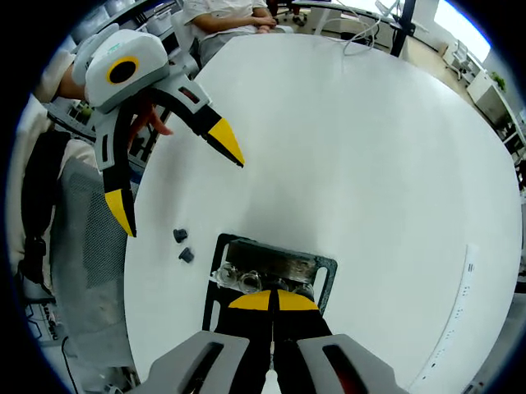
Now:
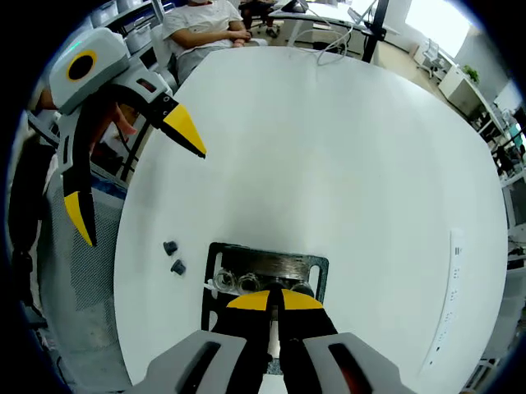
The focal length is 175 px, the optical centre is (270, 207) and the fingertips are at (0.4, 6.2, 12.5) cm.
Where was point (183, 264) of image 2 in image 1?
[192, 252]
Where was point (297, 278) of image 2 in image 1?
[301, 281]
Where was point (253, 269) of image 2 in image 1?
[258, 266]
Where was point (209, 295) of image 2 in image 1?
[214, 286]
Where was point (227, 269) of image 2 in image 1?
[231, 264]
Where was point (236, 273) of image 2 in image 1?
[239, 269]
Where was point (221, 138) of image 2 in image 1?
[242, 128]
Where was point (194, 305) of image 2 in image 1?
[198, 296]
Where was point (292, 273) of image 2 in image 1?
[296, 275]
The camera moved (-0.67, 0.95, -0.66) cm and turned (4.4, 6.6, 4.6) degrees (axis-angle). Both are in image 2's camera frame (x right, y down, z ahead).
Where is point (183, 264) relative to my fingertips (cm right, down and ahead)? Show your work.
Same point in image 1: (192, 252)
Lens distortion: too large to triangulate
Depth by eye ≈ 18.7 cm
Right of the camera ≈ -10.7 cm
Down from the camera ≈ 7.0 cm
From the fingertips = (right, down, depth) − fingertips = (-10.7, 7.0, 18.7) − (0.4, 6.2, 12.5) = (-11.1, 0.8, 6.2) cm
Between the fingers? no
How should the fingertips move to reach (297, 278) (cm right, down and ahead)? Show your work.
Same point in image 1: (301, 281)
Lens distortion: small
With the camera's turn undone = (301, 281) rotated by (-4.4, -6.6, -4.6) degrees = (288, 294)
Disparity in y = 294 − 278 = 16 px
Pixels from centre = 294 − 207 = 87 px
Depth = (focal length × move down − pixels from centre × move ahead) ÷ disparity = (175 × 0.95 − 87 × (-0.66)) ÷ 16 = (166.25 − (-57.42)) ÷ 16 = 223.67 ÷ 16 = 14.0 cm
Right of the camera ≈ 2.3 cm
Down from the camera ≈ 6.0 cm
From the fingertips = (right, down, depth) − fingertips = (2.3, 6.0, 14.0) − (0.4, 6.2, 12.5) = (1.9, -0.2, 1.5) cm
Between the fingers? maybe
